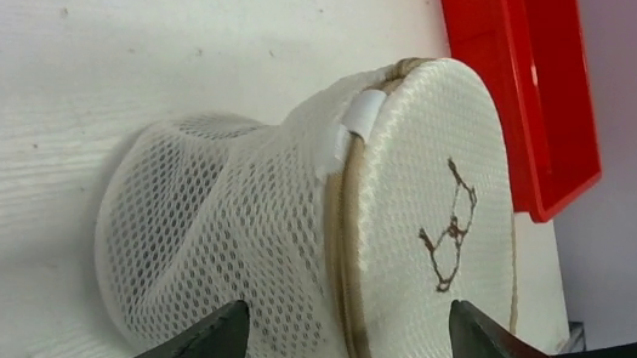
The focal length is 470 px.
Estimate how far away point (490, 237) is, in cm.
23.1
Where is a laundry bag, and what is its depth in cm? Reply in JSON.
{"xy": [347, 219], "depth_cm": 14.6}
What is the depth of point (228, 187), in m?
0.18
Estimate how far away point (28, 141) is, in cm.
22.2
